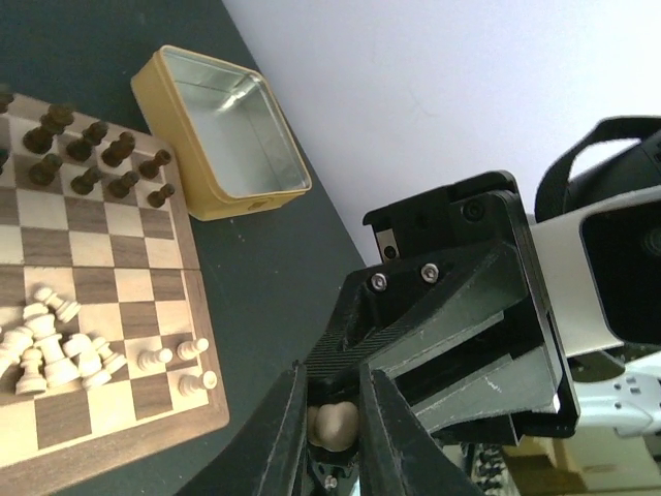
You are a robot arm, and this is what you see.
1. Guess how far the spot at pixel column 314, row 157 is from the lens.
75.5 cm.
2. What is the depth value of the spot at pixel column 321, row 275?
60.1 cm.
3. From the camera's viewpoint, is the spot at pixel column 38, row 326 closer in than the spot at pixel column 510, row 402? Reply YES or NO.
NO.
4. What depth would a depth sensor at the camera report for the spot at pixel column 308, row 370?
10.2 cm.
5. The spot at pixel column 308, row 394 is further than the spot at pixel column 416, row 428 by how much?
2.9 cm.
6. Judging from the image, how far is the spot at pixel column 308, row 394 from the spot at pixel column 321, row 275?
50.8 cm.
